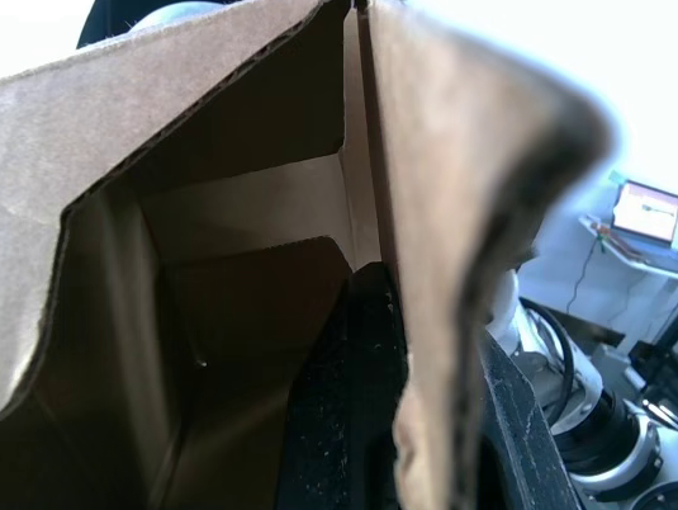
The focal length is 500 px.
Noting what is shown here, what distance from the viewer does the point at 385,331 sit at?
0.07 m

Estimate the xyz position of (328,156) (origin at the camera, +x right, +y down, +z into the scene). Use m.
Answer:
(-0.002, -0.023, 0.118)

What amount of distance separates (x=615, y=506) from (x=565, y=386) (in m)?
0.10

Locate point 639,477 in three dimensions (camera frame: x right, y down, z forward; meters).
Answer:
(0.192, 0.142, 0.319)

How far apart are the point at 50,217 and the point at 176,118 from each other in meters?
0.02

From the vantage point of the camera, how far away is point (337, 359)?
2.69 inches

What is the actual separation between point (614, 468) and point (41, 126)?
0.37 m

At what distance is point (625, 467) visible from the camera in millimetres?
319

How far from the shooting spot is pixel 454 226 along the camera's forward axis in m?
0.05

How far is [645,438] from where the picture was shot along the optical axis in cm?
32.1

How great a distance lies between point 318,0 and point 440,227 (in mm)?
31

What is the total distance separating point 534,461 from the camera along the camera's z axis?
0.06 m

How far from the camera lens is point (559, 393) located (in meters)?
0.30

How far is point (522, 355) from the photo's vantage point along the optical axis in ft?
0.97

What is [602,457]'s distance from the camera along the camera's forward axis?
32.0 centimetres

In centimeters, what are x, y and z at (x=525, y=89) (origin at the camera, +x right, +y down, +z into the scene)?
(1.9, -1.7, 4.9)
